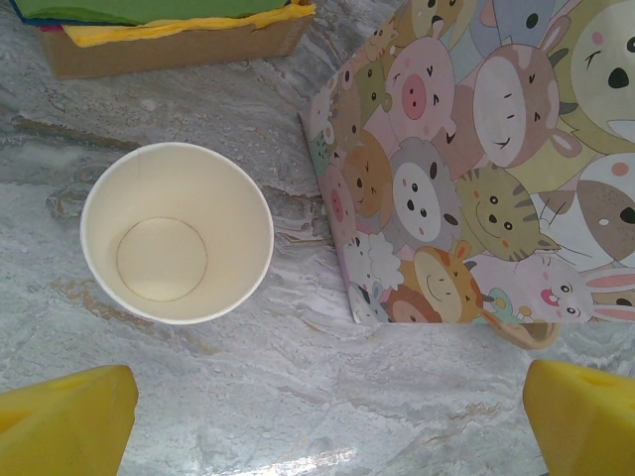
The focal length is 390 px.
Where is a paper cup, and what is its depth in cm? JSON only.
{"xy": [177, 223], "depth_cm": 28.4}
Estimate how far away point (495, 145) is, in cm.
19.3
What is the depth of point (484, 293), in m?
0.23
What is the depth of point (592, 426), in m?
0.07
